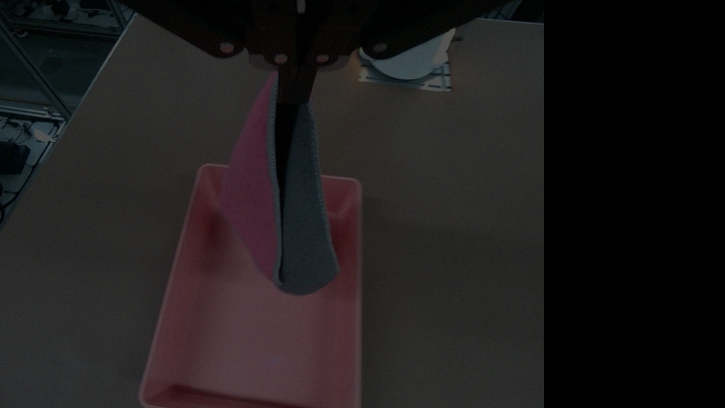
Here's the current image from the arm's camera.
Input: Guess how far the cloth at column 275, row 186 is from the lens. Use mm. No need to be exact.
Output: 172
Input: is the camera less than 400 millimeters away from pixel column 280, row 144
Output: yes
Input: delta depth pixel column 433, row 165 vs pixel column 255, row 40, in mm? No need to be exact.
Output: 499
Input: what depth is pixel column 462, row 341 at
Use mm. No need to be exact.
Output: 474
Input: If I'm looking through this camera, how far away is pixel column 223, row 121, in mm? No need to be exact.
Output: 666
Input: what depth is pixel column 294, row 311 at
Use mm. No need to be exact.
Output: 495
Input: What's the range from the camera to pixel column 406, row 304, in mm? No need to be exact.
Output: 498
